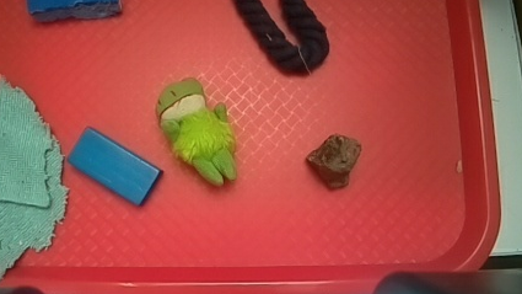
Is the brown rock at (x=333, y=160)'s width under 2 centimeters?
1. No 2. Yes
1.
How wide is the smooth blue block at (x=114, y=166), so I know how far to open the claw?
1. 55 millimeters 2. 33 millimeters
2.
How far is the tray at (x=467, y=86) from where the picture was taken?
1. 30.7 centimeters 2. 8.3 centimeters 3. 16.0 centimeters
1.
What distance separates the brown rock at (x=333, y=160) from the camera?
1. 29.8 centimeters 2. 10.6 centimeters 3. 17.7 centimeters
1.
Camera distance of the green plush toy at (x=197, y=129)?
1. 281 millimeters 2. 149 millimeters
1.
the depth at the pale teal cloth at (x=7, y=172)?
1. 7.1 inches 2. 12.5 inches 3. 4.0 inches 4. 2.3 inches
2.
